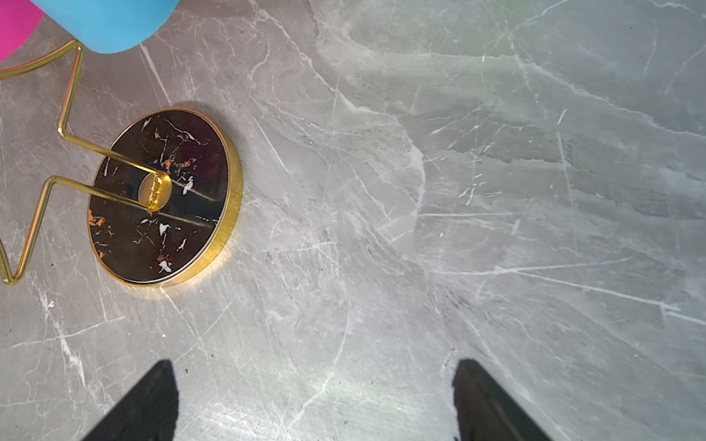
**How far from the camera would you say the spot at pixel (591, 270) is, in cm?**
Around 26.0cm

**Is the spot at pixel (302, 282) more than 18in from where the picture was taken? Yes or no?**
No

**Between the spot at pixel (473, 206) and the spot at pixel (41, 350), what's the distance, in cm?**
Around 40.7cm

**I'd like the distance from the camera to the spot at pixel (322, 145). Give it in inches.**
Around 12.3in

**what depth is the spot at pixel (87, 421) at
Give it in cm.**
Around 31.6cm

